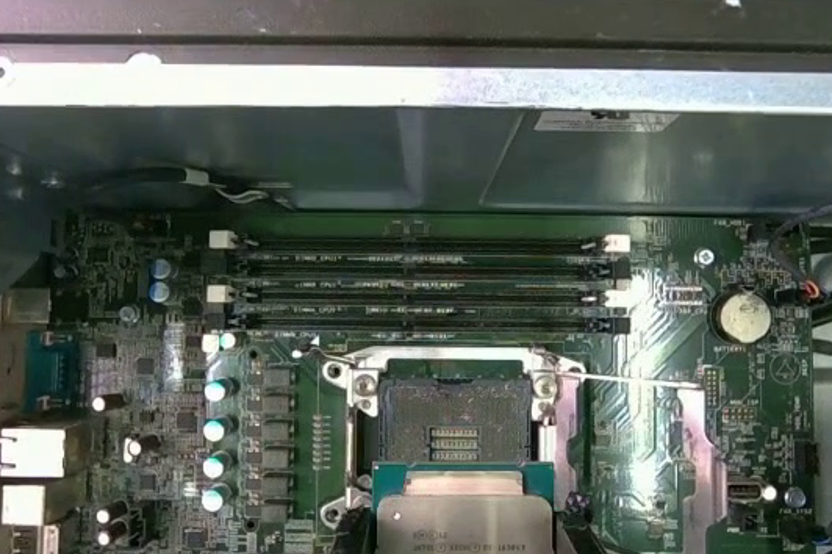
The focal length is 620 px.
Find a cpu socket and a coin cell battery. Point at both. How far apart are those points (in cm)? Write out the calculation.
Cpu socket: at (451, 413), depth: about 24.1 cm
Coin cell battery: at (743, 316), depth: about 24.1 cm
Gap across the image: about 12.0 cm
Depth gap = 24.1 - 24.1 = 0.0 cm
Distance = sqrt(gap across the image^2 + depth gap^2) = sqrt(12.0^2 + 0.0^2) = 12.0 cm
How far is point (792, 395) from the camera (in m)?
0.245
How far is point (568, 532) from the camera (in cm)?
13.7
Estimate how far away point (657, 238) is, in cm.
24.8
